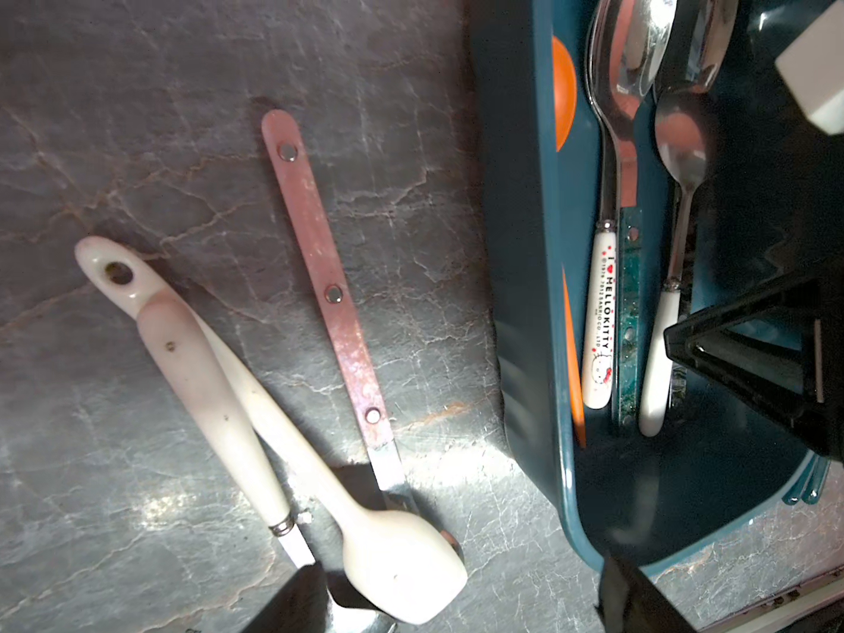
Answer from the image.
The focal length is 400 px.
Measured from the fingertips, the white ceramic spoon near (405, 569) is 7.3 centimetres away.
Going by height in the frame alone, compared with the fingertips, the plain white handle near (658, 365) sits higher.
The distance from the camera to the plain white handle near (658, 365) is 21.8 centimetres.
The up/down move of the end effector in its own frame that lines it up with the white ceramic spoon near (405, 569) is 5.4 centimetres down.
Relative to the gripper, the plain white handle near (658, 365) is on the right.
